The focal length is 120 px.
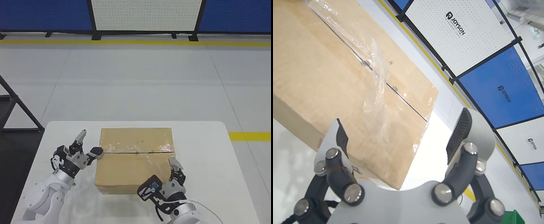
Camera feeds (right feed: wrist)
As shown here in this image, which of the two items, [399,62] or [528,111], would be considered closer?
[399,62]

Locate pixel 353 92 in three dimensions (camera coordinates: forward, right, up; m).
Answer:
(0.166, -0.076, 0.025)

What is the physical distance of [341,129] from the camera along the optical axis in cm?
10.1

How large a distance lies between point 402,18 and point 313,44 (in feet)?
7.98

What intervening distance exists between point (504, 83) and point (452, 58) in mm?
1000

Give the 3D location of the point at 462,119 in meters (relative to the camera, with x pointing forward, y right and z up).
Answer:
(0.095, 0.042, -0.007)

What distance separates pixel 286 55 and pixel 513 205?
3.50 metres

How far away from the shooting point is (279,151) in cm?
20.8

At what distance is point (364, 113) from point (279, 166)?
0.20m

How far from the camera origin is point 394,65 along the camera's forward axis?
24.1 cm

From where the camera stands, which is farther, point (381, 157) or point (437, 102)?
point (437, 102)

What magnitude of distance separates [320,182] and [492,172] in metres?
2.75

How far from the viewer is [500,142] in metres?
2.86

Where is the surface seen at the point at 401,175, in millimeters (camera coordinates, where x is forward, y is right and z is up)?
(170, -9, -87)

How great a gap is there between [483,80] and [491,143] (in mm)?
2547

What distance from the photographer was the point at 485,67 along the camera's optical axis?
79.72 inches

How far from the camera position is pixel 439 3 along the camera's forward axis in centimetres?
170.1

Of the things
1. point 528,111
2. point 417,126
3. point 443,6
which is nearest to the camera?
point 417,126

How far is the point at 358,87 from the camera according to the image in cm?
17.3

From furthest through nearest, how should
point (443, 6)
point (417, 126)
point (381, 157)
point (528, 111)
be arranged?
point (528, 111)
point (443, 6)
point (417, 126)
point (381, 157)

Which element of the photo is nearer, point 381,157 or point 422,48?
point 381,157

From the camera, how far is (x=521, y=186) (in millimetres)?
2826

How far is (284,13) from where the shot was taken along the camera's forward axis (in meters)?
0.14
